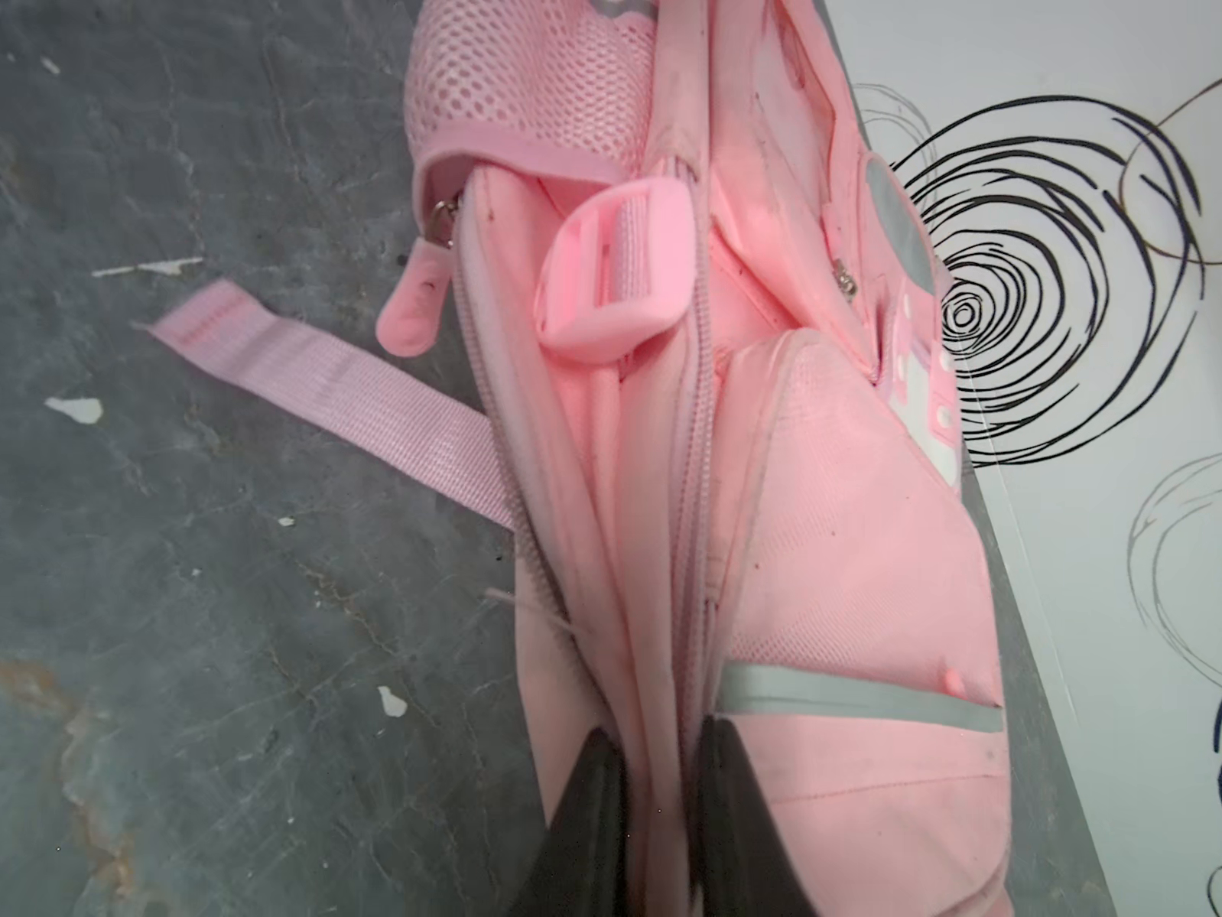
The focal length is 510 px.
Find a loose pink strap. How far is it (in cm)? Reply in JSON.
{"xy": [320, 388], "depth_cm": 17.7}
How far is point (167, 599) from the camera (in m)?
0.144
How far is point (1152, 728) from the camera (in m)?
0.470
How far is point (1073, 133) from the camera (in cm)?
44.0
